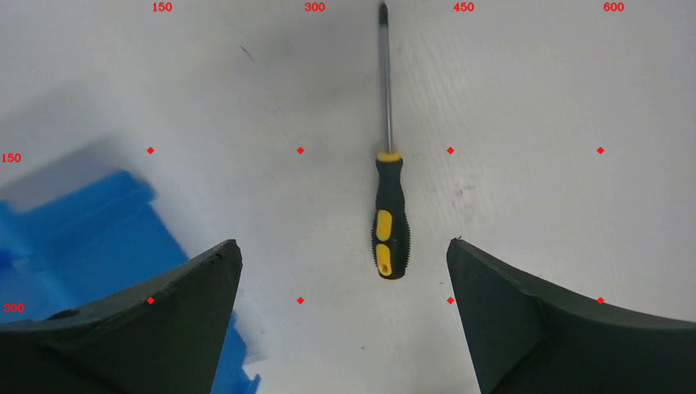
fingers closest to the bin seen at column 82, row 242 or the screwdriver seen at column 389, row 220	the screwdriver
